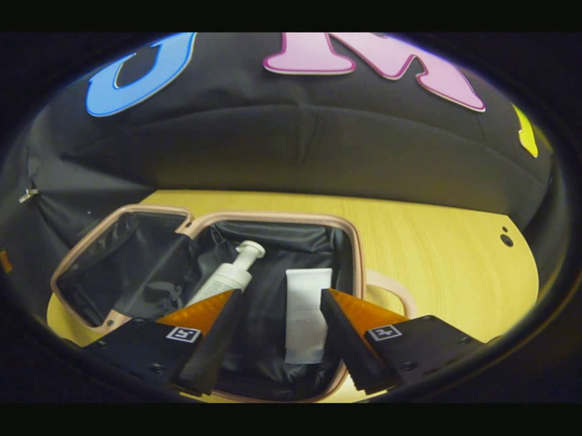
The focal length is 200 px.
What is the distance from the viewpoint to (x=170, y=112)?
240 mm

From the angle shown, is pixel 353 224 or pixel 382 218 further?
pixel 382 218

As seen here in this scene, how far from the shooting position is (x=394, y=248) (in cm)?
29.0

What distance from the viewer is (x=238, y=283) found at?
0.212 m

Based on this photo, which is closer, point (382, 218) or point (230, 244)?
point (230, 244)

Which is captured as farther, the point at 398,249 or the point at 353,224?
the point at 398,249

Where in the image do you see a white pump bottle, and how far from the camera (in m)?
[231,275], 0.215 m

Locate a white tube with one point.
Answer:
(305, 309)

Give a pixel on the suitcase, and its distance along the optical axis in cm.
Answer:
(204, 225), 28.0 cm

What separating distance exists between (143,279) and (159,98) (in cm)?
33.6

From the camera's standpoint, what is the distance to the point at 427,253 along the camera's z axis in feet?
0.903

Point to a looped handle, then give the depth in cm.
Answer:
(395,287), 18.7 cm

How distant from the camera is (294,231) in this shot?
27.0 cm

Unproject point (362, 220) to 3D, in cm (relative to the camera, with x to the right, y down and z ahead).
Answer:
(13.7, 0.4, 35.0)

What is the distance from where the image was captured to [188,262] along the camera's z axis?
254mm

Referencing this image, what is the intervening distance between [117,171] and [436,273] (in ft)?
2.209

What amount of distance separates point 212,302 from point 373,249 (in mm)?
258

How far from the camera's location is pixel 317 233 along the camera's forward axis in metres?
0.262

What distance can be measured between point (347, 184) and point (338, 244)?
0.191 meters

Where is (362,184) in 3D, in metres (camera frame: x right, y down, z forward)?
(0.149, -0.079, 0.376)

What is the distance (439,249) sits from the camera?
0.912ft

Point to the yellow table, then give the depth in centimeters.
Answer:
[434, 254], 27.0 centimeters
